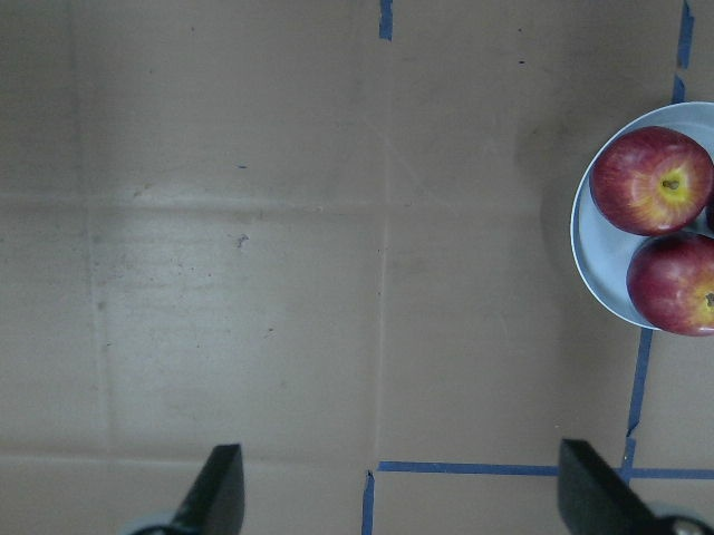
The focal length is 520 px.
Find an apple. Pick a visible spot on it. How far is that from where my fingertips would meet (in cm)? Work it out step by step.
Where the fingertips would meet: pixel (397, 455), depth ≈ 16.0 cm
Apple: pixel (653, 175), depth ≈ 35.8 cm
Ahead = object depth - fingertip depth = 35.8 - 16.0 = 19.8 cm
Right of the fingertips ≈ 19.2 cm
Down from the fingertips ≈ -12.3 cm
Straight-line distance = sqrt(ahead^2 + right^2 + down^2) = sqrt(19.8^2 + 19.2^2 + (-12.3)^2) = 30.2 cm
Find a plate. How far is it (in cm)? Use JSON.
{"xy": [604, 247], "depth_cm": 43.0}
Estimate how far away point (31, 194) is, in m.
0.438
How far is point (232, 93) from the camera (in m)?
0.420
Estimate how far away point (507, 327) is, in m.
0.454
